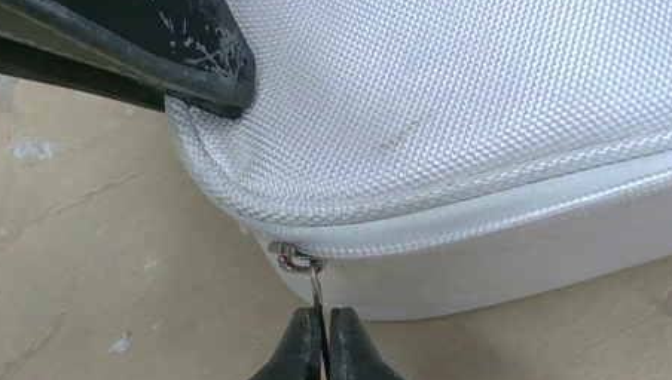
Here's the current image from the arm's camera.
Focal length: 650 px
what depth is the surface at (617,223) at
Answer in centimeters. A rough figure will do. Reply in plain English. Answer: The range from the camera to the surface at (617,223) is 16 centimeters.
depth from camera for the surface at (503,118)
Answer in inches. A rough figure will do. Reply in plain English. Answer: Along the camera's viewing axis, the surface at (503,118) is 5 inches out.
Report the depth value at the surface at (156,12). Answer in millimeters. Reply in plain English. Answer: From where the picture was taken, the surface at (156,12) is about 128 millimeters away.
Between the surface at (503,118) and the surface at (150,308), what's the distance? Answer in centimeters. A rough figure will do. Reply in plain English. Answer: The surface at (503,118) and the surface at (150,308) are 14 centimeters apart.
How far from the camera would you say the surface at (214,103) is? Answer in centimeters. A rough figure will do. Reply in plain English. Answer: The distance from the camera to the surface at (214,103) is 14 centimeters.
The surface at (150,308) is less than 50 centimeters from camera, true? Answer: yes
